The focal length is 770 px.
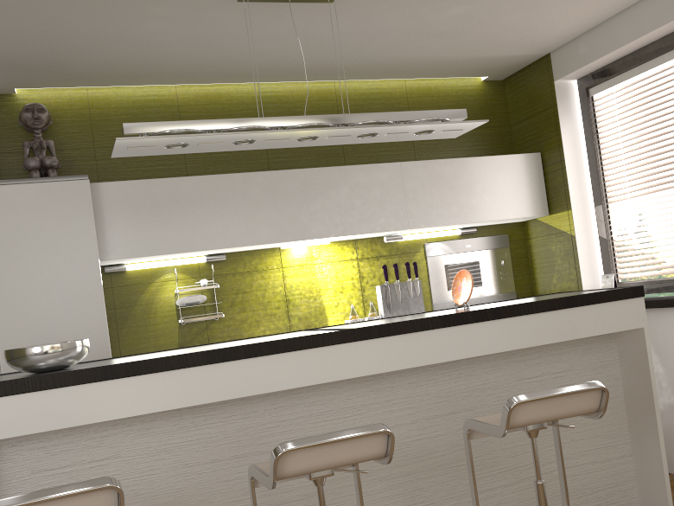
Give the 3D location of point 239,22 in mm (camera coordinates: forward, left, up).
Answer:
(3820, 477, 1129)

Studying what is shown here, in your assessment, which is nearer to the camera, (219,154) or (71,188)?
(71,188)

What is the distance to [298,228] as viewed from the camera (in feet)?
15.1

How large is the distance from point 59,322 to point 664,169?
349cm

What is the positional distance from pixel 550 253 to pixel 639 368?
173 centimetres

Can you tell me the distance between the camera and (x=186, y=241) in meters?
4.36

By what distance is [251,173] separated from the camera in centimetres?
453

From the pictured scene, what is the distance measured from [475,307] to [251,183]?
158cm

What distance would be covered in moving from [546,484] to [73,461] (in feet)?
6.90

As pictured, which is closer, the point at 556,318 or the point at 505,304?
the point at 556,318

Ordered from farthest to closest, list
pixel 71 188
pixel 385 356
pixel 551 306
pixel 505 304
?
1. pixel 71 188
2. pixel 505 304
3. pixel 551 306
4. pixel 385 356

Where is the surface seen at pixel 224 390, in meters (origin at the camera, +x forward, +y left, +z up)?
(2.87, 0.42, -0.52)

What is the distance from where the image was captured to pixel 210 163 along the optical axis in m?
4.80

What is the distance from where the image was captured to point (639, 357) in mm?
3598

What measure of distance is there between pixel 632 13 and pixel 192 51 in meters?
2.46

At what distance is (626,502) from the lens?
3669mm

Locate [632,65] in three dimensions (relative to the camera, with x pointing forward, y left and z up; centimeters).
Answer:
(458, -176, 112)

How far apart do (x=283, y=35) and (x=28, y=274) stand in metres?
1.81

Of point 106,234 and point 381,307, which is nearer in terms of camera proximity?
point 106,234

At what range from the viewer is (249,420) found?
3.10 metres

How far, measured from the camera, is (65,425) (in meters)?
2.68

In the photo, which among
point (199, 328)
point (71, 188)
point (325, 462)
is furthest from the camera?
point (199, 328)

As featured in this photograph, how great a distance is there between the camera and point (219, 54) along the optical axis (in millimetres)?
4235
